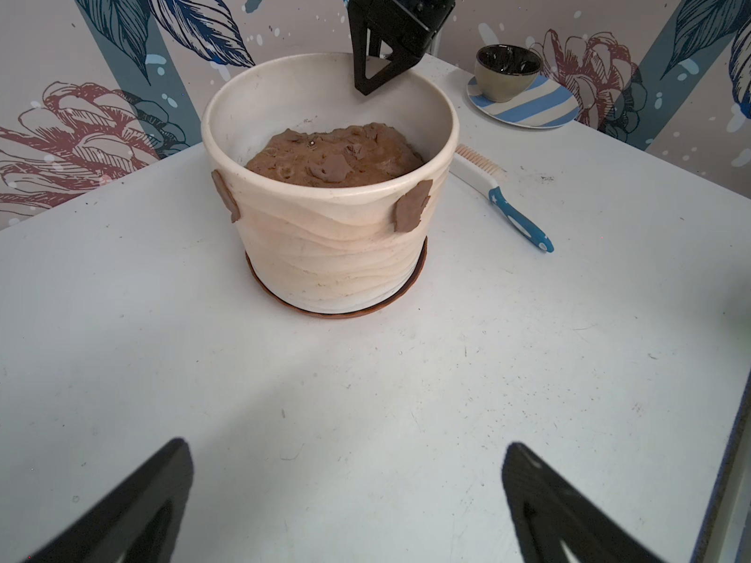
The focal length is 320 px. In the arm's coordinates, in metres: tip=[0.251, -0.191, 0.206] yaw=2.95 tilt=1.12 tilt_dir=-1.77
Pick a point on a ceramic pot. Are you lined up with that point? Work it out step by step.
Ceramic pot: pixel (332, 253)
Going straight down, the gripper lands at: (346, 504)
Offset right in the picture ≈ -0.013 m
Offset up in the picture ≈ 0.138 m
Picture right, in the arm's axes = (cos(yaw), sin(yaw)) = (cos(2.95), sin(2.95)) = (-0.982, 0.190)
Picture up, in the arm's axes = (-sin(yaw), cos(yaw)) = (-0.190, -0.982)
Move = offset right · picture right + offset up · picture up = -0.013 · (-0.982, 0.190) + 0.138 · (-0.190, -0.982) = (-0.013, -0.138) m
Goal = tip + move = (0.251, -0.191) + (-0.013, -0.138) = (0.238, -0.329) m
Length of the move = √((-0.013)² + (-0.138)²) = 0.139 m
Lined up (within 0.02 m)? 0.139 ≥ 0.02, so no
